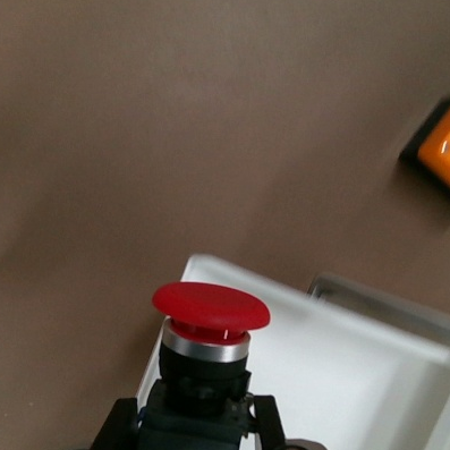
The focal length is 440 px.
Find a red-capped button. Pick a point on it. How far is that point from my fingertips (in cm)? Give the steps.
Where the fingertips would meet: at (194, 418), depth ≈ 16.4 cm
Red-capped button: at (212, 313), depth ≈ 13.7 cm
Ahead = object depth - fingertip depth = 13.7 - 16.4 = -2.7 cm
Right of the fingertips ≈ 0.7 cm
Down from the fingertips ≈ -4.3 cm
Total distance = sqrt(ahead^2 + right^2 + down^2) = sqrt((-2.7)^2 + 0.7^2 + (-4.3)^2) = 5.1 cm
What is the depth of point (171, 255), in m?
0.406
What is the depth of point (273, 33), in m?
0.388
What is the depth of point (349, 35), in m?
0.397
